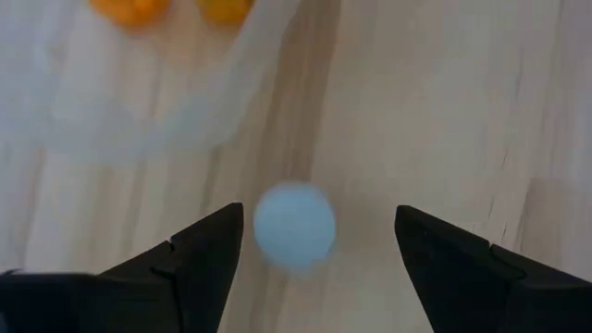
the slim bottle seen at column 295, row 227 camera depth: 10.1 centimeters.
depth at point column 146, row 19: 16.9 centimeters.
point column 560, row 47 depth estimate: 16.5 centimeters.
